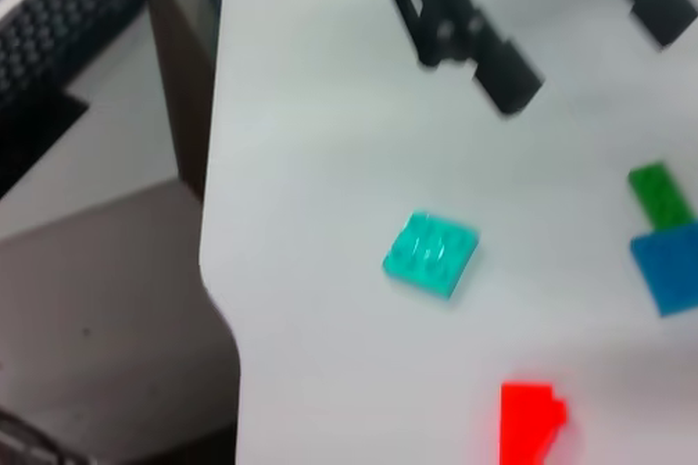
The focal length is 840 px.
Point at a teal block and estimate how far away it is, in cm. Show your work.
Pixel: (429, 256)
Edges: (397, 238), (465, 266)
Size in pixels = sqrt((465 - 397)^2 + (266 - 238)^2) = 74 px
Real size: about 3.1 cm
Distance from the camera = focal length * real size / size in pixels = 840 * 3.1 / 74 = 35.2 cm
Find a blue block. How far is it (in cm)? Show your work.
Pixel: (688, 274)
Edges: (674, 229), (697, 305)
Size in pixels = sqrt((697 - 674)^2 + (305 - 229)^2) = 79 px
Real size: about 3.0 cm
Distance from the camera = focal length * real size / size in pixels = 840 * 3.0 / 79 = 31.9 cm
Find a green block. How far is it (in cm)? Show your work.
Pixel: (664, 204)
Edges: (643, 167), (677, 226)
Size in pixels = sqrt((677 - 643)^2 + (226 - 167)^2) = 68 px
Real size: about 2.8 cm
Distance from the camera = focal length * real size / size in pixels = 840 * 2.8 / 68 = 34.6 cm
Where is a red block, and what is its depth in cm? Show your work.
Pixel: (534, 415)
Edges: (502, 423), (563, 425)
Size in pixels = sqrt((563 - 502)^2 + (425 - 423)^2) = 61 px
Real size: about 2.1 cm
Distance from the camera = focal length * real size / size in pixels = 840 * 2.1 / 61 = 28.9 cm
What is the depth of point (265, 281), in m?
0.37
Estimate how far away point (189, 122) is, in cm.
79.2
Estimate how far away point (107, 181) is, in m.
0.71
